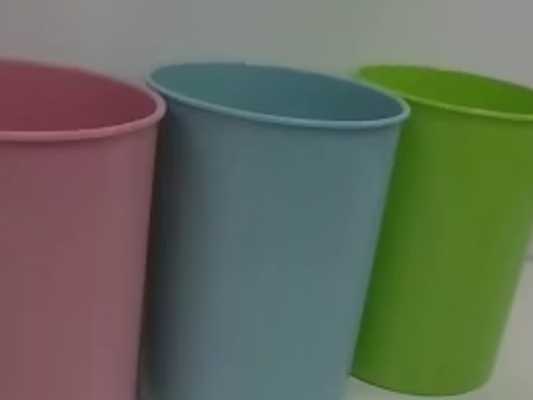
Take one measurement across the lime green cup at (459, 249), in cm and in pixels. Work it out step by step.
Physical size ≈ 26.0 cm
Endpoints: (458, 395), (462, 74)
Apparent size = √((462 − 458)² + (395 − 74)²) = 321 px
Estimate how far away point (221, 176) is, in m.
0.459
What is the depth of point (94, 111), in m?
0.490
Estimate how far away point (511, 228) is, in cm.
59.2
